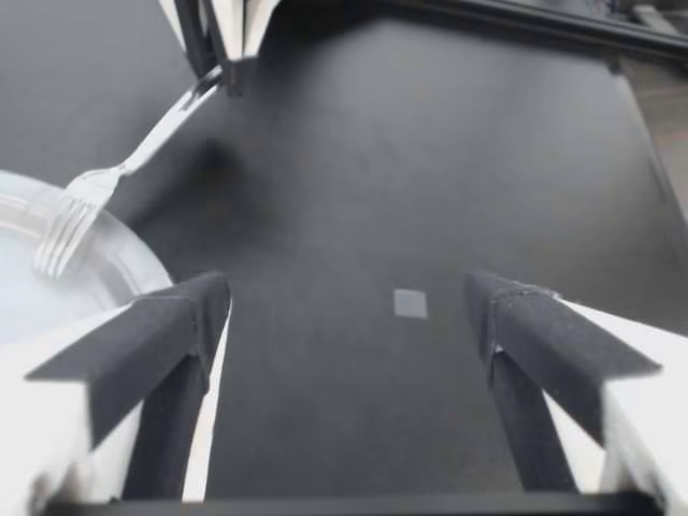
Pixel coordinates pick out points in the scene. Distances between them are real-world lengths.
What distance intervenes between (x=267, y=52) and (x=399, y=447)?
0.327 m

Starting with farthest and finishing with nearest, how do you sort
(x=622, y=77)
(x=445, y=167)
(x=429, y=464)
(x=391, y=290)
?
1. (x=622, y=77)
2. (x=445, y=167)
3. (x=391, y=290)
4. (x=429, y=464)

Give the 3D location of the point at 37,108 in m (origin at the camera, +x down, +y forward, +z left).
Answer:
(-0.094, 0.438, 0.210)

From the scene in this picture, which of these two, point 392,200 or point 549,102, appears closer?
point 392,200

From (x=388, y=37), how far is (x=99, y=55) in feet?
0.754

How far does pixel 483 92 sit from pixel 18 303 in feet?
1.222

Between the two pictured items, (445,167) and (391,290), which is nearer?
(391,290)

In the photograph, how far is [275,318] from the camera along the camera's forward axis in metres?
0.374

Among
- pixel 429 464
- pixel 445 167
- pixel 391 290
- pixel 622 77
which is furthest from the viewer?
pixel 622 77

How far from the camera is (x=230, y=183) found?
0.431 meters

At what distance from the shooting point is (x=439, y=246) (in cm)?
43.2

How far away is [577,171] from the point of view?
0.511 m

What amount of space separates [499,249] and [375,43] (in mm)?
224

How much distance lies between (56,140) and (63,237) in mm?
89

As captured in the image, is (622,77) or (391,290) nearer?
(391,290)

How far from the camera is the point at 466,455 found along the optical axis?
34.4cm

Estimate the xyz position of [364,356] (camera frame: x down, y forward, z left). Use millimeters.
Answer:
(55, 370, 0)

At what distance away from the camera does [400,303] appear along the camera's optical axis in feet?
1.306

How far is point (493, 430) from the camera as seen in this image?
35.6 cm

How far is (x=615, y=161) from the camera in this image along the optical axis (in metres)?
0.529

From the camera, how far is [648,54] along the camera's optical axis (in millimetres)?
649

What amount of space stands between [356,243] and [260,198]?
6.6cm

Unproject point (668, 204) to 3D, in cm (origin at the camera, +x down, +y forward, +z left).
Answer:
(-3.7, 50.8, -22.4)
